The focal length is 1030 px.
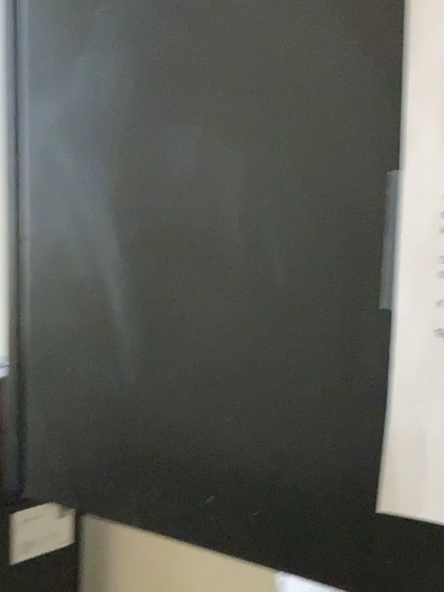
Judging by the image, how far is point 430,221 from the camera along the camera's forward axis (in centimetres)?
54

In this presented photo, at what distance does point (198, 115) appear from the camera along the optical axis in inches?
25.1

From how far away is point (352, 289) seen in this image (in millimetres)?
576

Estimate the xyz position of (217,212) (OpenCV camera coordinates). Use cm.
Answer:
(0, -5, 64)

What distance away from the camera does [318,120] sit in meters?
0.58

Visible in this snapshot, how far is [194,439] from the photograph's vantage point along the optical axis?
0.66 m

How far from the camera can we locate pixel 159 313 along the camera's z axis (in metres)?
0.69

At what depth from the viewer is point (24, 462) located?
745mm

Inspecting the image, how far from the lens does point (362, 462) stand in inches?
22.7

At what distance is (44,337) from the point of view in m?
0.73

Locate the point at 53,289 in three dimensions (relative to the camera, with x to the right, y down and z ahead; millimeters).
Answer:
(-117, -4, 729)

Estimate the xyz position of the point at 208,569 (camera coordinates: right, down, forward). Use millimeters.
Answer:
(-15, 297, 1110)
